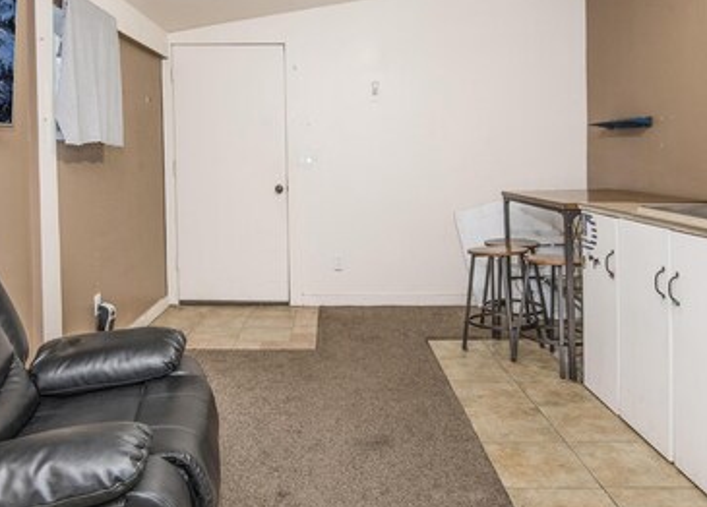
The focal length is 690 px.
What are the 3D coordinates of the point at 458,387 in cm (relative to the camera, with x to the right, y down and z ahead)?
(53, 69, 364)

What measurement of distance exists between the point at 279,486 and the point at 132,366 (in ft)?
2.45

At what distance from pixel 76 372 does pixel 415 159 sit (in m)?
3.88

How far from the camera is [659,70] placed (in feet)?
13.9

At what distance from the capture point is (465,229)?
538 cm

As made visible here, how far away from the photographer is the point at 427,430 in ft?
10.1

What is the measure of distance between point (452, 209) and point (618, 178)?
4.05 feet

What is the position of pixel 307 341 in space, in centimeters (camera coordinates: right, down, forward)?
(-32, 58, 458)

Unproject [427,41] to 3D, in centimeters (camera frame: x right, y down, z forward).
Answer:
(56, -166, 548)

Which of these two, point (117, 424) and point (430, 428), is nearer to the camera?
point (117, 424)

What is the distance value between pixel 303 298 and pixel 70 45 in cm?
300

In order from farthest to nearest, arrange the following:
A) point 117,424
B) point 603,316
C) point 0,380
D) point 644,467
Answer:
1. point 603,316
2. point 644,467
3. point 0,380
4. point 117,424

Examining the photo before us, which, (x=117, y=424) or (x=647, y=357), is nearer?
(x=117, y=424)

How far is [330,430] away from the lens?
306cm

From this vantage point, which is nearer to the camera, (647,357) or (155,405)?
(155,405)

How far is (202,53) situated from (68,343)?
383 cm

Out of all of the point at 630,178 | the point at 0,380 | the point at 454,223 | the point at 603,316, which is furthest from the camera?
the point at 454,223

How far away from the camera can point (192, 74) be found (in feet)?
18.2

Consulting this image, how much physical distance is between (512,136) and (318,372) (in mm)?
2680

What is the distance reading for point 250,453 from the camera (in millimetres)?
2787

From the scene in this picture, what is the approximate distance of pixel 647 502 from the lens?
2444mm

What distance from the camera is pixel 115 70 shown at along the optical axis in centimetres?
381

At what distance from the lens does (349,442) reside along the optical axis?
293 centimetres
